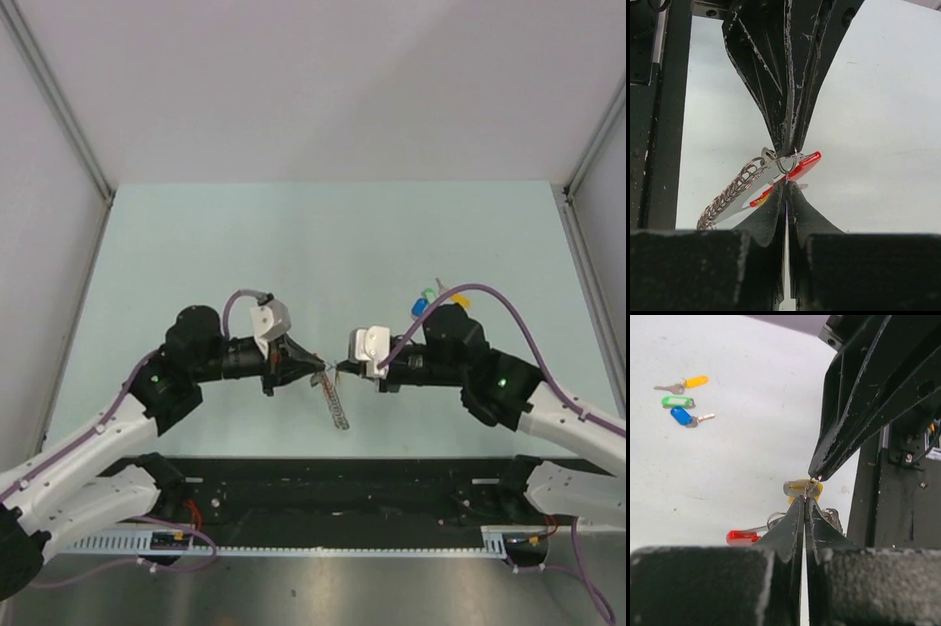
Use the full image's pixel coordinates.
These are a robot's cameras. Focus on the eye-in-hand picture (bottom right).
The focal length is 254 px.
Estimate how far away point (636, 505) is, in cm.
35.2
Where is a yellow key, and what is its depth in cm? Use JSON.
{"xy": [695, 381], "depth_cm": 48.9}
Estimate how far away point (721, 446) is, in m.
0.424
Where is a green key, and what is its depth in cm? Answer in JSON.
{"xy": [678, 402], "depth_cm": 45.4}
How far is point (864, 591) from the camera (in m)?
0.031
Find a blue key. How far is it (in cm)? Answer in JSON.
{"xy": [680, 415], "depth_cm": 43.8}
